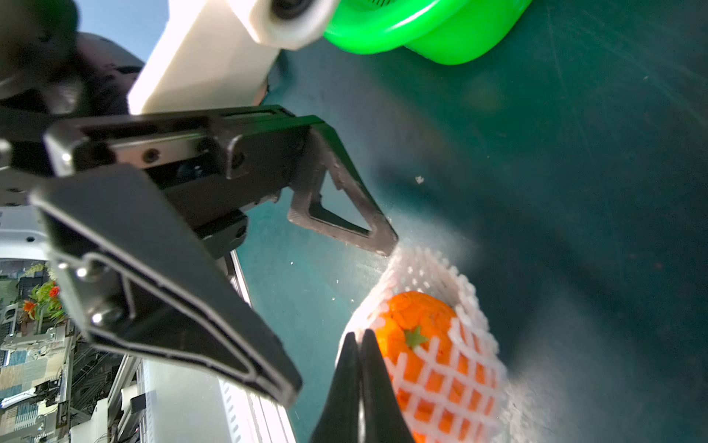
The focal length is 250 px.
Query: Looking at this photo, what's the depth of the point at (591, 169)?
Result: roughly 5.2 inches
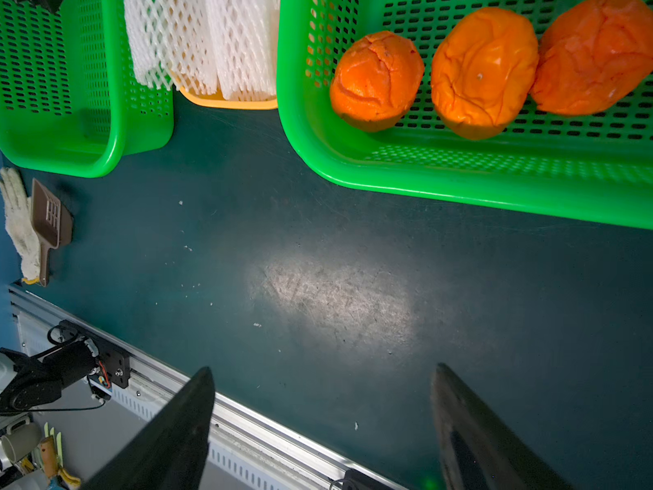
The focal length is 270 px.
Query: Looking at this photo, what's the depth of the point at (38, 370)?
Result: roughly 17.4 inches
